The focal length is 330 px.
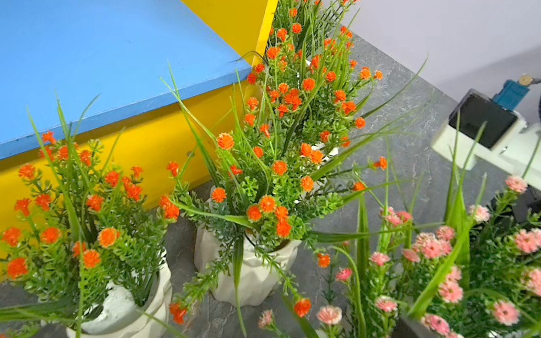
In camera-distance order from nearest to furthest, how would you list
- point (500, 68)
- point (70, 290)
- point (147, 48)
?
point (70, 290), point (147, 48), point (500, 68)

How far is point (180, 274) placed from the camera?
0.313m

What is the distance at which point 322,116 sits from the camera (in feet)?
0.910

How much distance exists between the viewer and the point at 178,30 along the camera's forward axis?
312 mm

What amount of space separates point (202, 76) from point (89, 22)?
0.402ft

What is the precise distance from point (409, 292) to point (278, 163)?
0.100 metres

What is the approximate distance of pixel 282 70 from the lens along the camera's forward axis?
283mm

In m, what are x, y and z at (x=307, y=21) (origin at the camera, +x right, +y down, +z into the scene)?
(0.038, -0.150, 0.364)

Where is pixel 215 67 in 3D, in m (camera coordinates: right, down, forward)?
(-0.051, -0.085, 0.290)

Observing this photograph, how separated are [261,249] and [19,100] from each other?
0.198m

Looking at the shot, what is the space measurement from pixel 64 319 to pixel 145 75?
175mm

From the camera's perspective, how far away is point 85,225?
0.548 feet

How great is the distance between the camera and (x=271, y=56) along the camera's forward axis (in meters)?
0.284

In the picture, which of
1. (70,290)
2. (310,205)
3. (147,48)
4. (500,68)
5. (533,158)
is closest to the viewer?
(70,290)

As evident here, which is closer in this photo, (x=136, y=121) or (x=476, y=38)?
(x=136, y=121)

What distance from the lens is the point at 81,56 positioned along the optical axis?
25.2cm

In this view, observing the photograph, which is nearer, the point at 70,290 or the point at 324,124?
the point at 70,290

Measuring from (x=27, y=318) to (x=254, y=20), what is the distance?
25.3cm

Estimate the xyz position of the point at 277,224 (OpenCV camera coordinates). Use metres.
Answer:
(0.003, 0.030, 0.199)

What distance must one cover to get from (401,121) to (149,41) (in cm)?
43.5

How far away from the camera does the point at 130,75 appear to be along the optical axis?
255mm

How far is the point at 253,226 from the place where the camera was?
206mm

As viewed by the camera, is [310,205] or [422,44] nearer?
[310,205]
